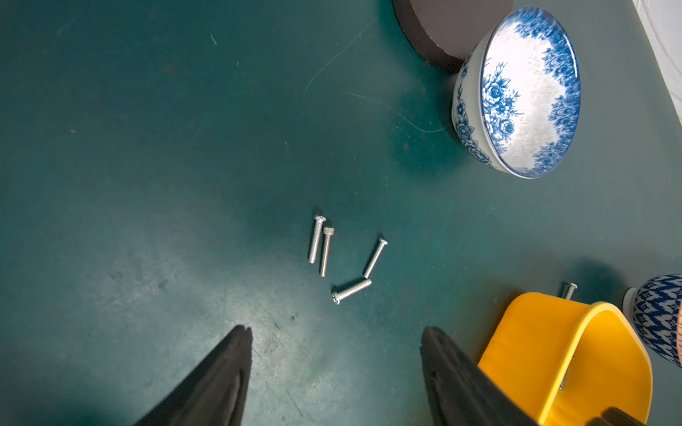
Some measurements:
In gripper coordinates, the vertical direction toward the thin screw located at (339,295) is down.
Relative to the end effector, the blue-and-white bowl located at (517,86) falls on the right.
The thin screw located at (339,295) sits 9 centimeters from the gripper's fingertips.
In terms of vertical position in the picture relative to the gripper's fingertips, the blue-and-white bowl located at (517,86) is further up.
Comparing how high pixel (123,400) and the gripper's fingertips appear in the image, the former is lower.
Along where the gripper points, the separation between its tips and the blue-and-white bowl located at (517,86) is 18 centimeters.
